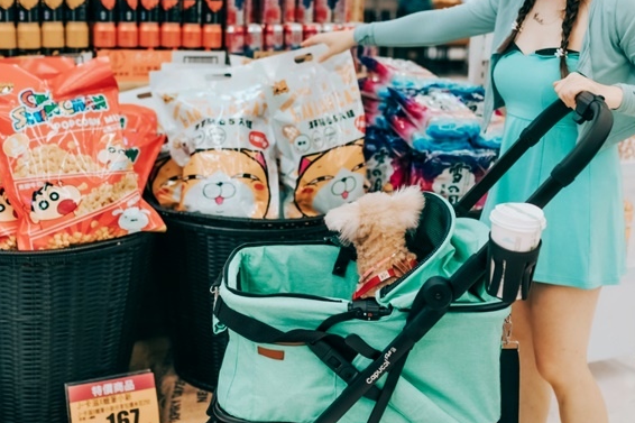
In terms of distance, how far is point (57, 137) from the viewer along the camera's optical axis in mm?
2257

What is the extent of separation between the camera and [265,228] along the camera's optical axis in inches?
94.2

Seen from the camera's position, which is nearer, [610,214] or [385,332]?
[385,332]

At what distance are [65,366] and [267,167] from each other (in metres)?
0.75

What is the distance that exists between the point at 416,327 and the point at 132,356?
5.17ft

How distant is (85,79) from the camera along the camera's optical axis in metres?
2.34

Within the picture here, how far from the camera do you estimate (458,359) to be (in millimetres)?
1599

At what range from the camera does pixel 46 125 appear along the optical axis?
225 centimetres

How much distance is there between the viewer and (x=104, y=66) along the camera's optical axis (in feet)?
7.84

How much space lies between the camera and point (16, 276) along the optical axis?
219 centimetres

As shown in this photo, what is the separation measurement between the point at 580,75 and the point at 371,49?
20.0ft

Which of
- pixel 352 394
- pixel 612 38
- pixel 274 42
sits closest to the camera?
pixel 352 394

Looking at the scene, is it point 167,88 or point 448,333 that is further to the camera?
point 167,88

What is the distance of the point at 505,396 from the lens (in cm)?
182

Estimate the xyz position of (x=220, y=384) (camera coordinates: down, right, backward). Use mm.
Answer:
(318, -179, -1654)

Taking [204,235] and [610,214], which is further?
[204,235]

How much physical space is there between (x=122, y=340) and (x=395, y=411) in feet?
3.46

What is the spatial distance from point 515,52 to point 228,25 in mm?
2034

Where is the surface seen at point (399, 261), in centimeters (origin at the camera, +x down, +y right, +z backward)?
(10, 16, -176)

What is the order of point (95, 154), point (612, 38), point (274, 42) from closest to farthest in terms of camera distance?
point (612, 38) < point (95, 154) < point (274, 42)

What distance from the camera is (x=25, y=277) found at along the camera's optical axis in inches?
86.4

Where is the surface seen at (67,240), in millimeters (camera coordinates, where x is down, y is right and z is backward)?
(72, -622, -2224)

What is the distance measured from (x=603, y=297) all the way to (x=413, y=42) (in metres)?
1.32
